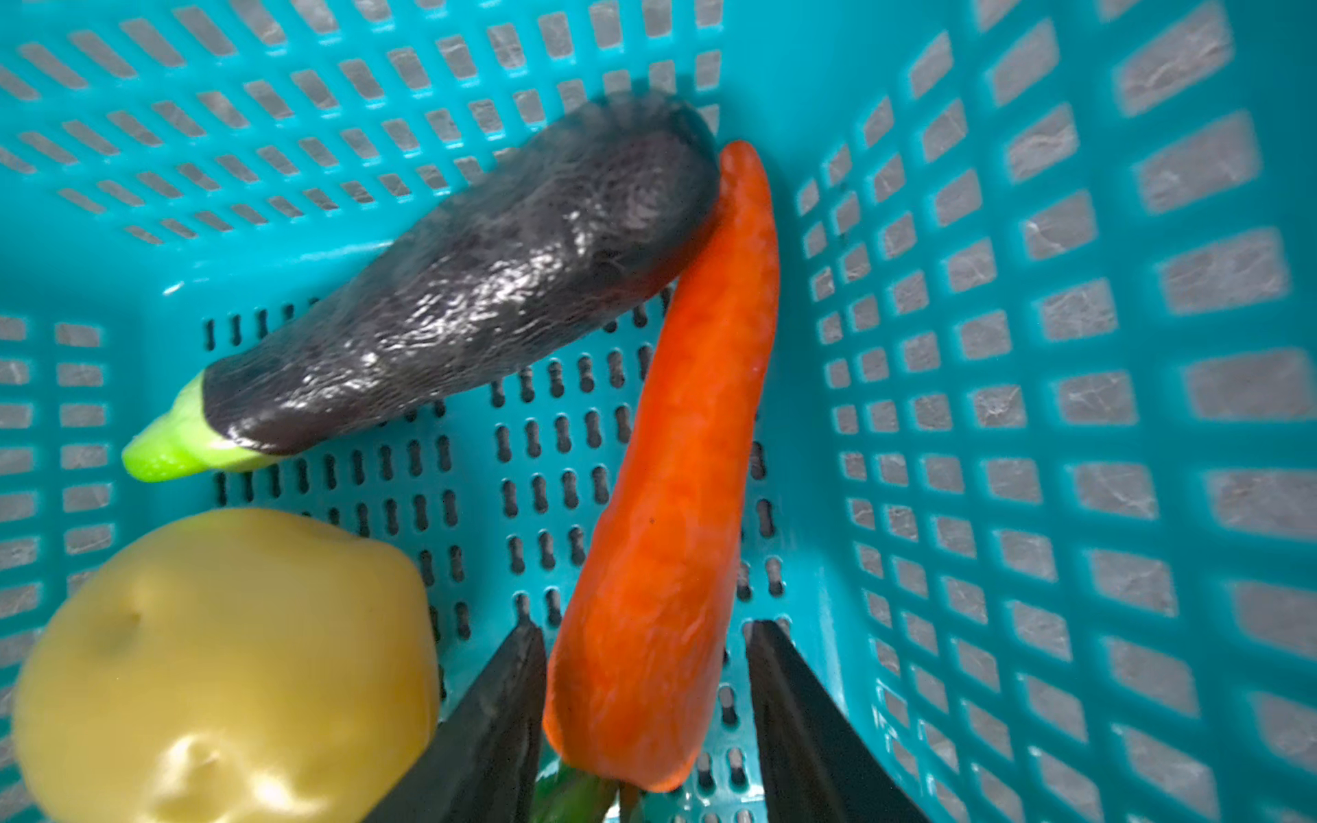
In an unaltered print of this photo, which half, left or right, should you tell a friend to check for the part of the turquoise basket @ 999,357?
right
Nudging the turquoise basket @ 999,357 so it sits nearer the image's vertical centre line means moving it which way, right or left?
left
